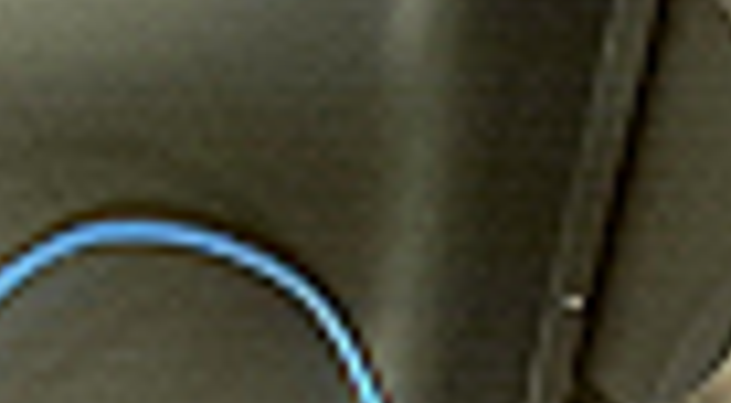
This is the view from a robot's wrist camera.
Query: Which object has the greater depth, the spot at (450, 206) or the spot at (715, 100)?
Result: the spot at (450, 206)
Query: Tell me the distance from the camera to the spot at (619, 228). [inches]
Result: 8.7 in
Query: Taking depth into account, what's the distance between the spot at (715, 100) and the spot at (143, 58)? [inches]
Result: 4.9 in
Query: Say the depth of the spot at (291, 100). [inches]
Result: 9.0 in
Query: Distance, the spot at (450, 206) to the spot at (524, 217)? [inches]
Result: 0.9 in
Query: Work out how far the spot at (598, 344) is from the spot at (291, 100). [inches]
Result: 3.7 in
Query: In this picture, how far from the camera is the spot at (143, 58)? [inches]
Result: 8.6 in
